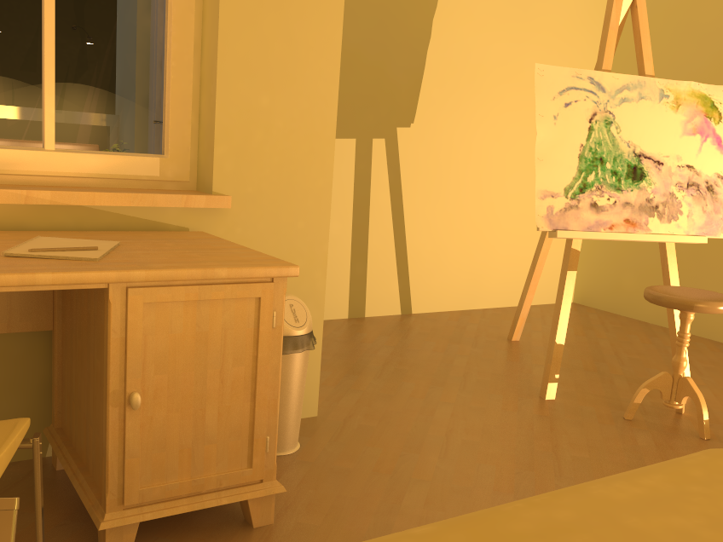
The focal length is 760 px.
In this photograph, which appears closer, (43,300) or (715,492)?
(715,492)

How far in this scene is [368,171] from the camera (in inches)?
177

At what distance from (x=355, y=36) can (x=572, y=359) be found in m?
2.16

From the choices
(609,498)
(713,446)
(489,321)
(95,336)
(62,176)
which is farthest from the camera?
(489,321)

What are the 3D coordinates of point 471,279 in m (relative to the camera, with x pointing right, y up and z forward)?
(0.74, -0.06, 5.09)

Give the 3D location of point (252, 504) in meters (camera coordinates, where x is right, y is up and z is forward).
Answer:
(-0.29, -0.63, 2.01)

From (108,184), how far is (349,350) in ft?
5.69

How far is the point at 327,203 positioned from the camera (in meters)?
2.76

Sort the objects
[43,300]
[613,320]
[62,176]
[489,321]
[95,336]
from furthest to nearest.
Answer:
1. [613,320]
2. [489,321]
3. [62,176]
4. [43,300]
5. [95,336]

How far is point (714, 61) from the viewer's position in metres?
4.70

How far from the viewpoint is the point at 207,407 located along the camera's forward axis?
1887mm

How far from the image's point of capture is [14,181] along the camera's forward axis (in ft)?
7.62

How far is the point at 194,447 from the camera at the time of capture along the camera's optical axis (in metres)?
1.89

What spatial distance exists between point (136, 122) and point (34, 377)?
2.87ft

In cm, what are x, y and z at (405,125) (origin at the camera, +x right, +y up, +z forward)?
(27, 88, 459)

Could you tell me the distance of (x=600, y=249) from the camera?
546 cm

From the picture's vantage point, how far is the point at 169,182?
2583 millimetres

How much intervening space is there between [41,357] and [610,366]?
282 centimetres

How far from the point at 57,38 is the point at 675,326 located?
2851 millimetres

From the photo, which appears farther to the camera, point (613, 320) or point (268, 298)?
point (613, 320)

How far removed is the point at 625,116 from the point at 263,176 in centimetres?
175

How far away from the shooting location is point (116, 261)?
180cm

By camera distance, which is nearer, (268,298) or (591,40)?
(268,298)
